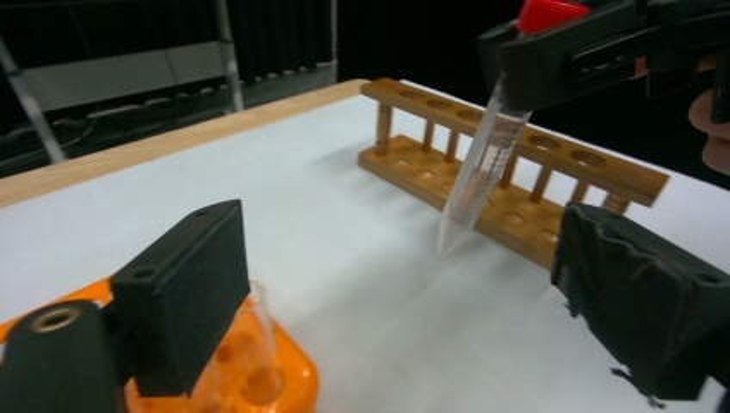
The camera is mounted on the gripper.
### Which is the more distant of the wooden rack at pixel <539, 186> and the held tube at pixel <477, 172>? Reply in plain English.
The wooden rack is deeper.

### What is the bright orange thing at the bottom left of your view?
An orange rack or tray with round holes

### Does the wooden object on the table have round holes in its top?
Yes, there is a row of round holes along its top.

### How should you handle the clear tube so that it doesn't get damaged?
Grip it gently and keep it steady, without squeezing hard enough to crush it.

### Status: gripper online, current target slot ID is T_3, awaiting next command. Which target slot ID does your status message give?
The target slot ID is T_3.

